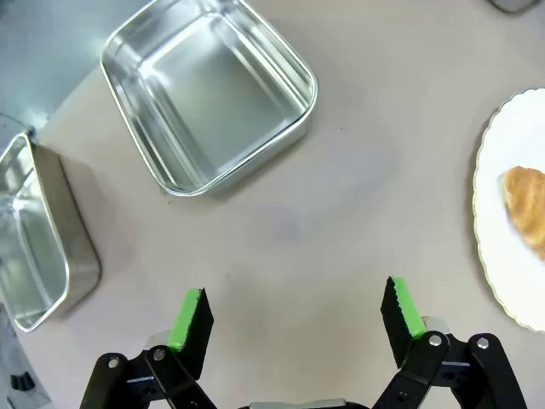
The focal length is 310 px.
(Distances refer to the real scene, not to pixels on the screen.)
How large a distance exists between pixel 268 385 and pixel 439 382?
17.7 centimetres

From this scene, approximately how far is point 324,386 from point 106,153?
11.56 inches

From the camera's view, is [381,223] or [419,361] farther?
[381,223]

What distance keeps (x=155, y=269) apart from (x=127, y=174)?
9.3 centimetres

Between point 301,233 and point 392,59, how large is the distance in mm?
169

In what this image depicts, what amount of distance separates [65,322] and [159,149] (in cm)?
22.0

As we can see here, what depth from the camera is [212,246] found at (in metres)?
0.247

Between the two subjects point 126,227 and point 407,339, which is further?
point 126,227

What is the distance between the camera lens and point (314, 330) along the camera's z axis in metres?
0.227

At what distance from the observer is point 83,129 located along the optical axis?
11.18 inches

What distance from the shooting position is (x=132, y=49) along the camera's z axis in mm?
244

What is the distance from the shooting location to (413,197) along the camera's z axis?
22.2 centimetres

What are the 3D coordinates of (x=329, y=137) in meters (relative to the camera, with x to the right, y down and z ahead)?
(0.045, -0.056, 0.237)

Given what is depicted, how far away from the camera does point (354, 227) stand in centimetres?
22.8

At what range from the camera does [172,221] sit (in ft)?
0.836

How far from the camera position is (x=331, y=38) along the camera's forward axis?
24.3 cm

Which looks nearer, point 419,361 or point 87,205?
point 419,361

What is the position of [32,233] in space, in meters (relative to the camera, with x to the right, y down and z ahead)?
(-0.283, 0.028, 0.287)

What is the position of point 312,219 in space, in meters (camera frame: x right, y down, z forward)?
(0.031, 0.008, 0.234)

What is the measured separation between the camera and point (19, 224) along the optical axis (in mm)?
292

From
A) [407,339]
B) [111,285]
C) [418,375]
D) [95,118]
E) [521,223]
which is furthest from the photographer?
[95,118]

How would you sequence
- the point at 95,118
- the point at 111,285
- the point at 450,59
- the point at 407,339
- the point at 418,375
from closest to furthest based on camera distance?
1. the point at 418,375
2. the point at 407,339
3. the point at 450,59
4. the point at 111,285
5. the point at 95,118

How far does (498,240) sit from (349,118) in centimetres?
15.6
